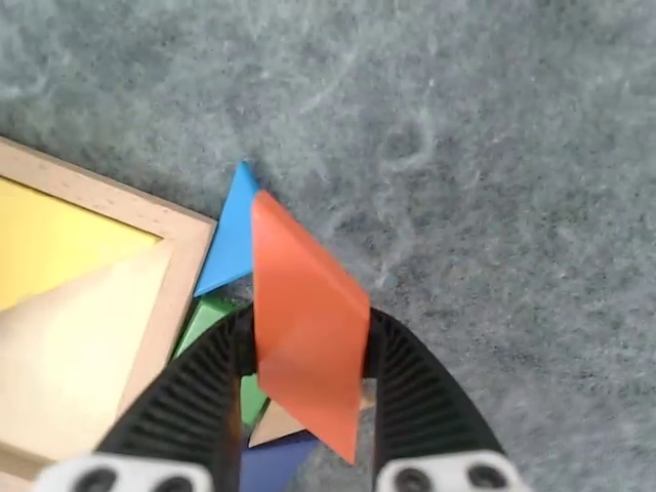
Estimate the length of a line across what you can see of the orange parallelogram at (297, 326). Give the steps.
Real span: about 2.8 cm
Opposite edges: (255, 328), (368, 325)
Span in pixels = sqrt((368 - 255)^2 + (328 - 325)^2) = 113 px
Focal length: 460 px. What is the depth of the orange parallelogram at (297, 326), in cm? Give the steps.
Depth = focal length * real span / span in pixels = 460 * 2.8 / 113 = 11.4 cm
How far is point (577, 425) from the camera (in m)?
0.178
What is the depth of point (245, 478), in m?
0.169
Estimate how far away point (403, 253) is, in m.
0.162
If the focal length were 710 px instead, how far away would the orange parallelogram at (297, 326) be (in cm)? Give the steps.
Depth = focal length * real span / span in pixels = 710 * 2.8 / 113 = 17.6 cm
